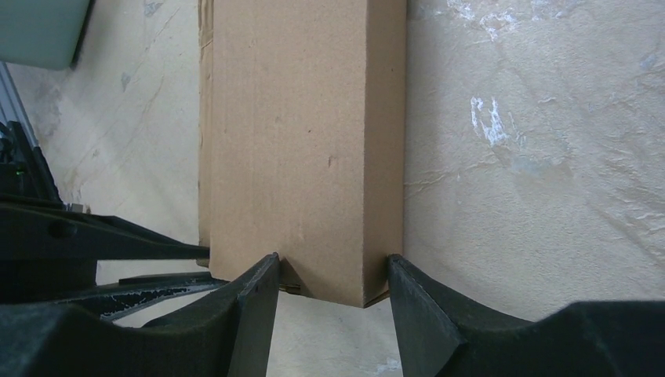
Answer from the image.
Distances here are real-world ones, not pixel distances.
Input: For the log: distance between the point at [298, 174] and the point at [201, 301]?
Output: 2.7 inches
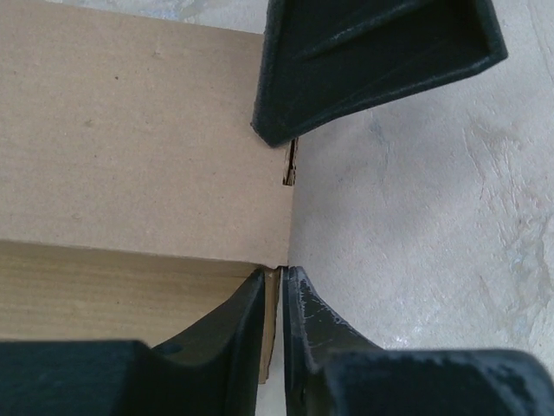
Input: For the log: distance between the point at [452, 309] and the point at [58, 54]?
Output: 8.2 inches
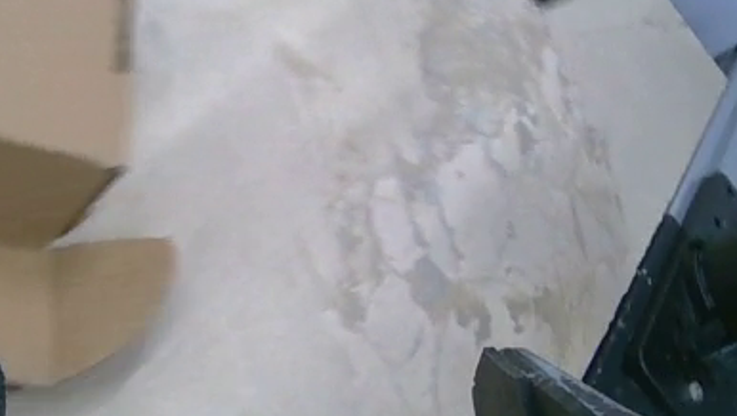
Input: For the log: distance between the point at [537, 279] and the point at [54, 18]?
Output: 10.1 inches
